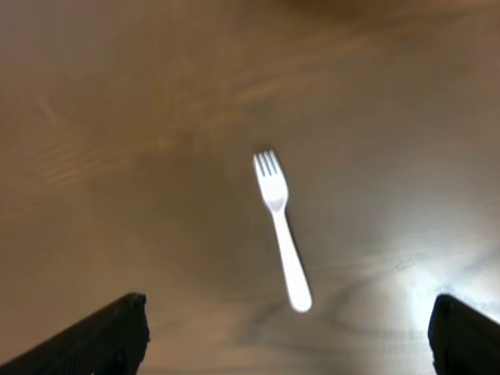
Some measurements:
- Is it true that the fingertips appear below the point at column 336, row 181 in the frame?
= yes
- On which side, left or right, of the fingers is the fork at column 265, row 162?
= left
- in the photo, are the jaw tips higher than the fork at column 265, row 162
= no
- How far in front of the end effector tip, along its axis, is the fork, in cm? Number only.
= 22.8
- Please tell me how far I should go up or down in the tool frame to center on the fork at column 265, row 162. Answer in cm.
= down by 4.5
